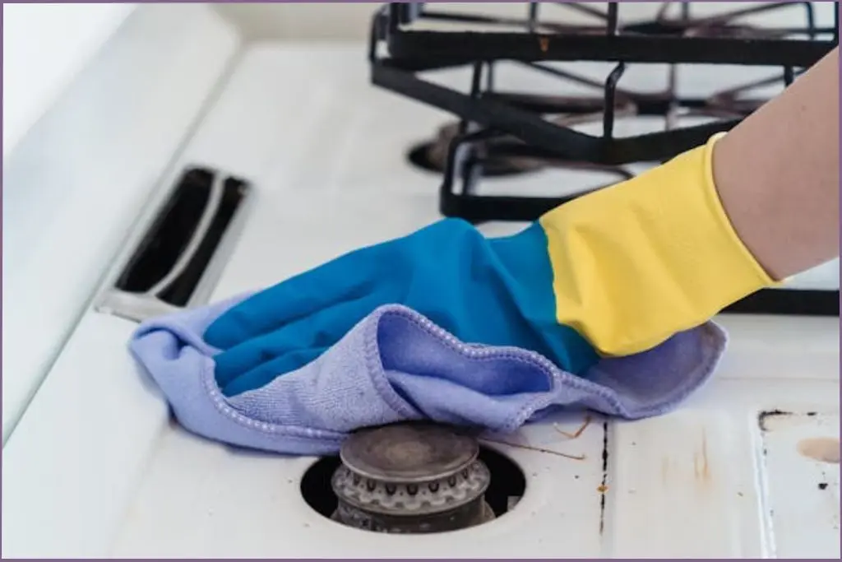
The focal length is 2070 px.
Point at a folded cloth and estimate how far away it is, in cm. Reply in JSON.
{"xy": [408, 381], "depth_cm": 97.1}
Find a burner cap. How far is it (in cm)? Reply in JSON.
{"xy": [409, 453], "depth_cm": 95.9}
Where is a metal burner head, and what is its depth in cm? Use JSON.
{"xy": [410, 480], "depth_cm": 93.7}
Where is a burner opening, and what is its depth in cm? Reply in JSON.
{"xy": [494, 493], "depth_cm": 96.9}
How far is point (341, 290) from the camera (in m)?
1.044
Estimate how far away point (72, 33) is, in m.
1.123
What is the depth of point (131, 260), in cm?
116.0
